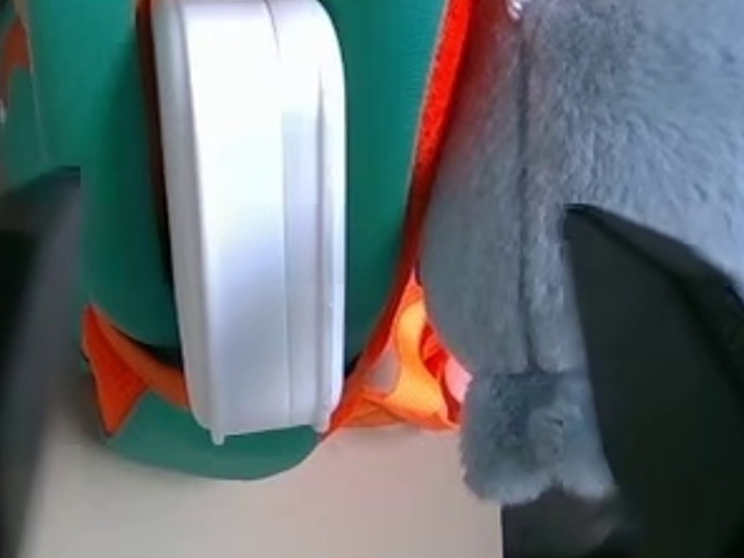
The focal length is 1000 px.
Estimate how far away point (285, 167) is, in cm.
17.3
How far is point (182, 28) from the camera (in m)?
0.163
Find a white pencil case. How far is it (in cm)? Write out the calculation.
Pixel: (257, 187)
Endpoints: (163, 179), (346, 165)
Size in the image = √((346 - 163)² + (179 - 165)²) = 184 px
True size ≈ 3.2 cm
Distance = focal length × true size / size in the image = 1000 × 3.2 / 184 = 17.4 cm
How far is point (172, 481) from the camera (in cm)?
34.0
